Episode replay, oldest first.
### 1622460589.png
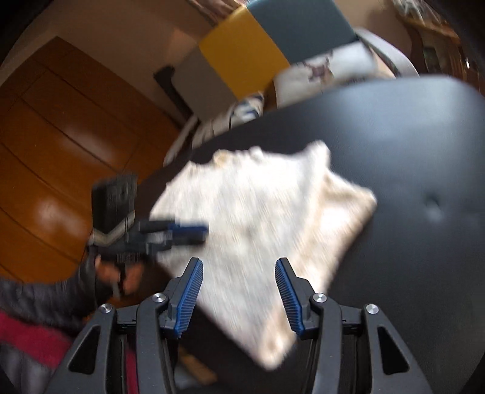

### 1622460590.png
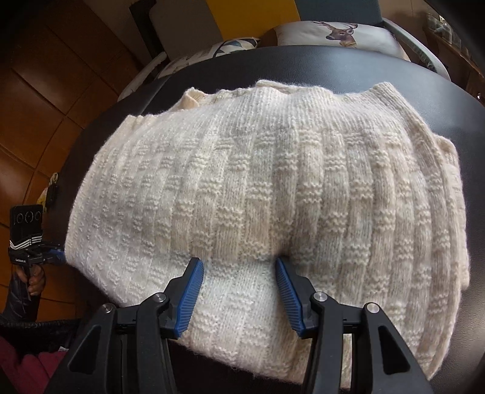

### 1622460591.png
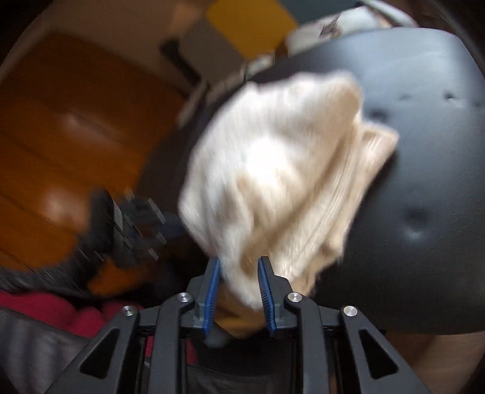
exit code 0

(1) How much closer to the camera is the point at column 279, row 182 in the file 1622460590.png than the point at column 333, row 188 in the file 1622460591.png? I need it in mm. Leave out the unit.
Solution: 30
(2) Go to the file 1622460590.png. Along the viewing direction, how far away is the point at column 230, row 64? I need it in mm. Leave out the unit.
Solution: 271
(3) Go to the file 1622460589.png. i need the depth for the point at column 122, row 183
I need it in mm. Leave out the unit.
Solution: 210
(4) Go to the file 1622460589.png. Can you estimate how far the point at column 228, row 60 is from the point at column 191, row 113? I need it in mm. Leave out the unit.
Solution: 554
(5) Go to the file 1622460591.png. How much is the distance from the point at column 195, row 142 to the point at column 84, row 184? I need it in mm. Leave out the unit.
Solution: 1080
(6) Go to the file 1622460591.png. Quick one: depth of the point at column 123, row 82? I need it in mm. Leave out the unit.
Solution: 1147
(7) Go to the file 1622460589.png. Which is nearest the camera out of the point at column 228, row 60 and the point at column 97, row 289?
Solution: point at column 97, row 289
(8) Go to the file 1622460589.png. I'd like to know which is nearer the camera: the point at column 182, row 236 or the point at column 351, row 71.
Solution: point at column 182, row 236
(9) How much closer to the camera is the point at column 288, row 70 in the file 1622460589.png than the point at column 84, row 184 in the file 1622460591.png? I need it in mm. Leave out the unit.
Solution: 401
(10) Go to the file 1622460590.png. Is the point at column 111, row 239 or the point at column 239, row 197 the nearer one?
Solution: point at column 239, row 197
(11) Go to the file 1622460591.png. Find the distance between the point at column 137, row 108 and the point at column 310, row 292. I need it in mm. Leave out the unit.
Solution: 1754
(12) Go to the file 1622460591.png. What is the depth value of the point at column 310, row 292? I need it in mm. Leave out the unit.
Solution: 152
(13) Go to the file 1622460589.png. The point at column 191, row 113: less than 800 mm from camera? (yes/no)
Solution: no
